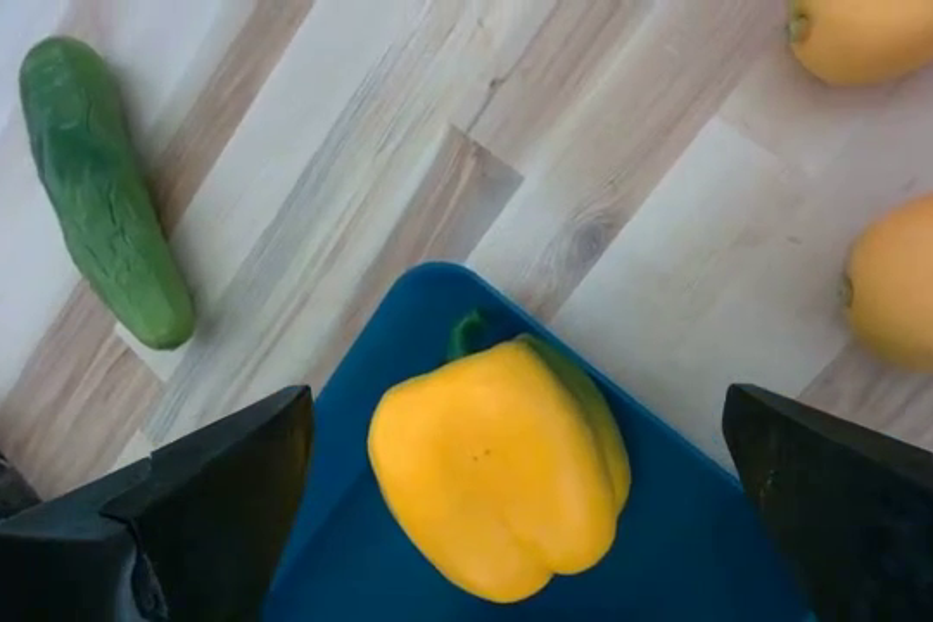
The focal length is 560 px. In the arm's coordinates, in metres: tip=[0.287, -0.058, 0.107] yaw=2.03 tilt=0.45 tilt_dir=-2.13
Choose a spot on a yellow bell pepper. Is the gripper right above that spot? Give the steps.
Yellow bell pepper: at (498, 467)
Spot straight below the gripper: (550, 387)
Gap right in the picture: about -0.015 m
Gap up in the picture: about -0.023 m
Picture right, in the arm's axes = (cos(yaw), sin(yaw)) = (cos(2.03), sin(2.03)) = (-0.443, 0.896)
Picture up, in the arm's axes = (-sin(yaw), cos(yaw)) = (-0.896, -0.443)
Move = gap right * picture right + gap up * picture up = -0.015 * (-0.443, 0.896) + (-0.023) * (-0.896, -0.443) = (0.027, -0.003) m
New position = tip + move = (0.287, -0.058) + (0.027, -0.003) = (0.314, -0.061) m
Distance to move = sqrt(0.027^2 + (-0.003)^2) = 0.027 m
Lined up (within 0.02 m)? 0.027 >= 0.02, so no
